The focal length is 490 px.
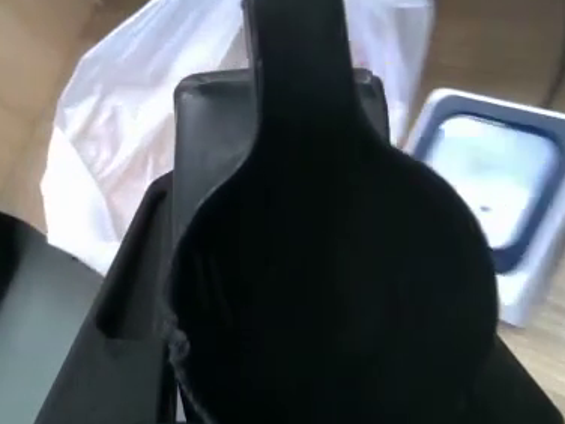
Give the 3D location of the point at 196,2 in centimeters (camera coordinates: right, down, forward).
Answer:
(-6.6, -15.8, 36.1)

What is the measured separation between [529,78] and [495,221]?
0.146 meters

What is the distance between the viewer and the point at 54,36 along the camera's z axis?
2.097 ft

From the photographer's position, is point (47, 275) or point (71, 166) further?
point (47, 275)

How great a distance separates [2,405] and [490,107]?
65.24 inches

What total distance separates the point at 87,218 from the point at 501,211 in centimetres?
30.6

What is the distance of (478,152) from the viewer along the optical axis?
0.289 metres

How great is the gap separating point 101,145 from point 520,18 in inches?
13.86

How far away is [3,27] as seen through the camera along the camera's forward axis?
23.23 inches

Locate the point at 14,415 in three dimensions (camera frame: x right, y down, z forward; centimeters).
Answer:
(-82.1, 62.6, 139.5)

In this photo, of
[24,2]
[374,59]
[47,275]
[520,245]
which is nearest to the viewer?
[520,245]

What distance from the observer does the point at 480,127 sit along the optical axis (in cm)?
29.4

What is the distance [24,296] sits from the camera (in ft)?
5.252

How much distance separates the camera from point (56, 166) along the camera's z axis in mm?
399

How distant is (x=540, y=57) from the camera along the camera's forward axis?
36.7 centimetres

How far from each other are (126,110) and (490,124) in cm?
29.6

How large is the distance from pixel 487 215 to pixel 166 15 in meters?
0.268

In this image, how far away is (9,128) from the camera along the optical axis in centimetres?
63.4

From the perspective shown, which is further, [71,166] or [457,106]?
[71,166]

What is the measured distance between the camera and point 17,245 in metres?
1.704

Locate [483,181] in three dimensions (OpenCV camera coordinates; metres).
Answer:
(0.107, -0.017, 0.283)

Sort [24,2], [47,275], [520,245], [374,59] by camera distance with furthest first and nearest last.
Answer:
[47,275]
[24,2]
[374,59]
[520,245]

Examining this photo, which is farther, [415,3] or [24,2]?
[24,2]
